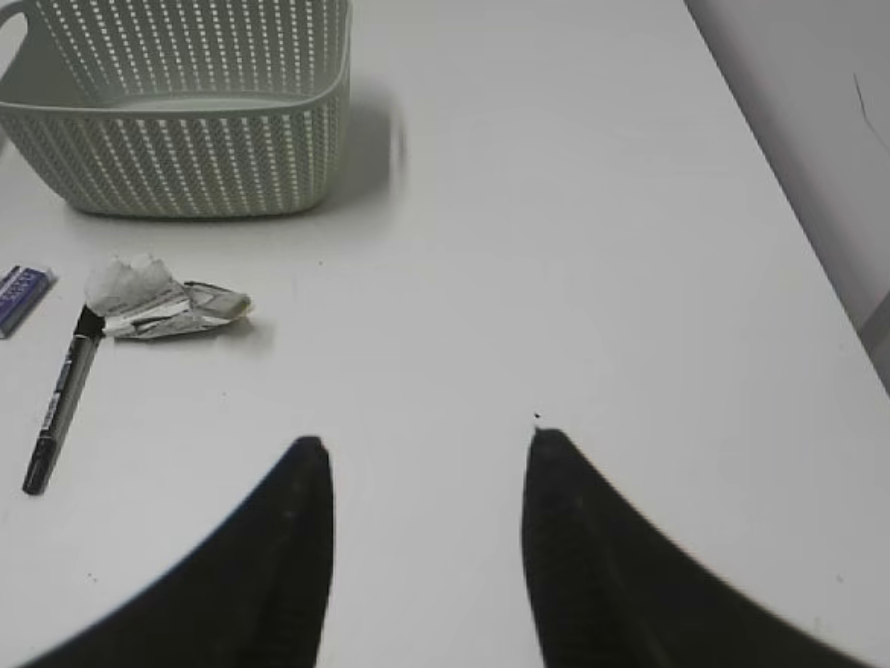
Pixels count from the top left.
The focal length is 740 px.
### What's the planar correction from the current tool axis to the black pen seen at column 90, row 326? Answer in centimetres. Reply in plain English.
In gripper coordinates, pointing the fingers straight at the black pen seen at column 90, row 326 calls for a shift of 18.1 centimetres left and 9.0 centimetres down.

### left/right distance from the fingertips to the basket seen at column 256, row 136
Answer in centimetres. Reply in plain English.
Laterally, the basket seen at column 256, row 136 lies away from the gripper tips by 9.0 centimetres left.

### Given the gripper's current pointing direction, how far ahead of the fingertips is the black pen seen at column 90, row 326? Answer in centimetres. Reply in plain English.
The gripper's remaining advance to be level with the black pen seen at column 90, row 326 is 27.9 centimetres.

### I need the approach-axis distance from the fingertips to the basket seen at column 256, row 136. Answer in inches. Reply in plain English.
Along the tool axis, the basket seen at column 256, row 136 sits beyond the tool tip by 12.5 inches.

